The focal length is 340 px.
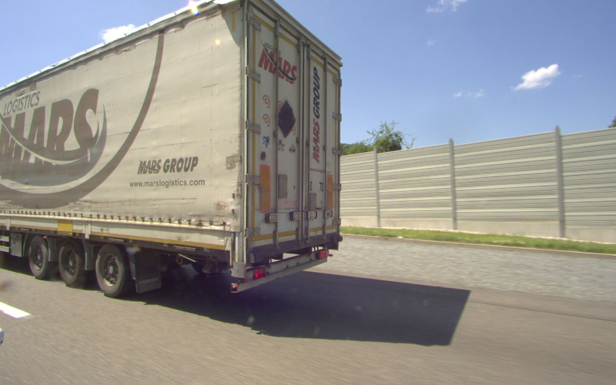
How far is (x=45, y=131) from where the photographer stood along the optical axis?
6.37m

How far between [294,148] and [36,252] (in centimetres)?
636

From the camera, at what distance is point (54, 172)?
20.2 ft

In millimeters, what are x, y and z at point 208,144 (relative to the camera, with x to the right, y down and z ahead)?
(-1227, -565, 4128)

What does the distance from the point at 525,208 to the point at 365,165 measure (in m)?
7.87

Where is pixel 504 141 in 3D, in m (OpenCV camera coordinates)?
(8.43, -2.11, 14.64)

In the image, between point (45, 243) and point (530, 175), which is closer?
point (45, 243)

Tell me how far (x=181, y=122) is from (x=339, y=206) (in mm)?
2530

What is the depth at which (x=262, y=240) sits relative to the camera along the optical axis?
145 inches

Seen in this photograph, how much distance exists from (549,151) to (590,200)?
227 centimetres

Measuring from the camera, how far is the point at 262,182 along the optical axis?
371 cm

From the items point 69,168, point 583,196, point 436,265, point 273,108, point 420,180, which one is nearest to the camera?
point 273,108

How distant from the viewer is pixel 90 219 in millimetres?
5488

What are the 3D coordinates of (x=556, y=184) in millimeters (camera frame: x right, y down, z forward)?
(9817, -311, 13494)

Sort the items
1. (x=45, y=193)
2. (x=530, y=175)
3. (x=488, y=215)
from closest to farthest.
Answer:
(x=45, y=193)
(x=530, y=175)
(x=488, y=215)

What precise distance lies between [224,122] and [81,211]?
347 centimetres

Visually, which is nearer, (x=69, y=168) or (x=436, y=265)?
(x=69, y=168)

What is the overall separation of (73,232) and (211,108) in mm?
3777

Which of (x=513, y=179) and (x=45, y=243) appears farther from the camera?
(x=513, y=179)

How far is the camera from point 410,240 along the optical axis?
1216 centimetres

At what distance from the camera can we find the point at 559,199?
13431 millimetres

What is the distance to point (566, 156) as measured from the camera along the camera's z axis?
1328cm

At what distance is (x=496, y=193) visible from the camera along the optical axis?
1482 centimetres
